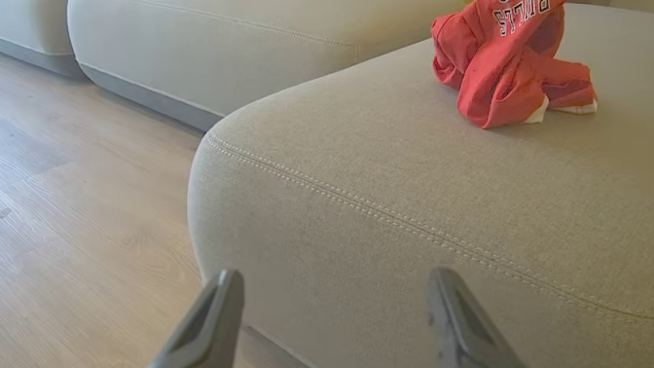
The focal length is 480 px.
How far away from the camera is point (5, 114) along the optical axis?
4.622 feet

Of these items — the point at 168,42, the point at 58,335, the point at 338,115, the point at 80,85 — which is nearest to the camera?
the point at 338,115

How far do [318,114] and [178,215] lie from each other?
0.56 meters

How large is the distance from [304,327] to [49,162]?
95.1 cm

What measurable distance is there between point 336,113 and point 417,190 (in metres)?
0.16

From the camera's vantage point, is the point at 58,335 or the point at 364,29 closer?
the point at 58,335

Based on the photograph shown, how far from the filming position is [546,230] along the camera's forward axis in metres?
0.35

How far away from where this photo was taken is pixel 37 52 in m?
1.59

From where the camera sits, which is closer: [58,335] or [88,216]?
[58,335]

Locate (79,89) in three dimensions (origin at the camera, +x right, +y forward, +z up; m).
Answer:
(-0.787, 1.570, 0.300)

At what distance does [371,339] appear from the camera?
0.43 meters

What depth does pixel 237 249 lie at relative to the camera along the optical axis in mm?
535

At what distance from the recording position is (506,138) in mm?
446

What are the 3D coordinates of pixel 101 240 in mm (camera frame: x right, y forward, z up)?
(-428, 916, -109)

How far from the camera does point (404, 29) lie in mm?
972

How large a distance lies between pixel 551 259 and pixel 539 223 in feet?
0.11

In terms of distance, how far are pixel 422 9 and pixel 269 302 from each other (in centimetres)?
75.9

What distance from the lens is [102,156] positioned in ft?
3.93

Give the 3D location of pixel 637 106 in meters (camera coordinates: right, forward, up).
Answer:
(0.345, 0.518, 0.087)

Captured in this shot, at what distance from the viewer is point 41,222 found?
966 mm

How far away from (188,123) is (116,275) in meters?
0.55

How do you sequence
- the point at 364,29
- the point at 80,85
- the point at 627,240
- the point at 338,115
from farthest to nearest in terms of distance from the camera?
the point at 80,85 > the point at 364,29 > the point at 338,115 > the point at 627,240

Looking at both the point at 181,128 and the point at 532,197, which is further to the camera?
the point at 181,128
